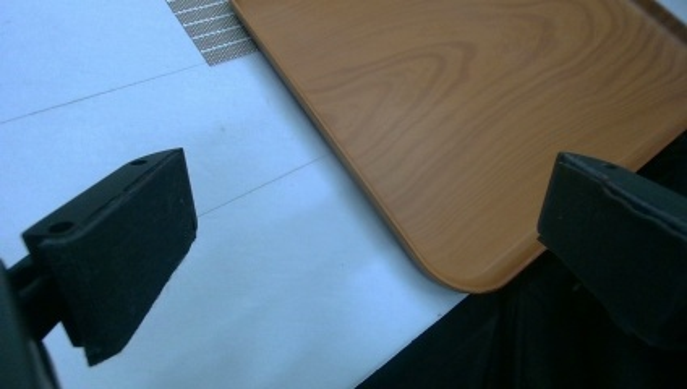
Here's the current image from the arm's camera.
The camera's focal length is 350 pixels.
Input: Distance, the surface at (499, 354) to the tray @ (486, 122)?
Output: They're about 14 cm apart.
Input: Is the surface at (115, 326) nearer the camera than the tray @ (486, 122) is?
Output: yes
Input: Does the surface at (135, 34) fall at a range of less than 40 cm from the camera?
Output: yes
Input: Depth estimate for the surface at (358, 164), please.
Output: Roughly 20 cm.
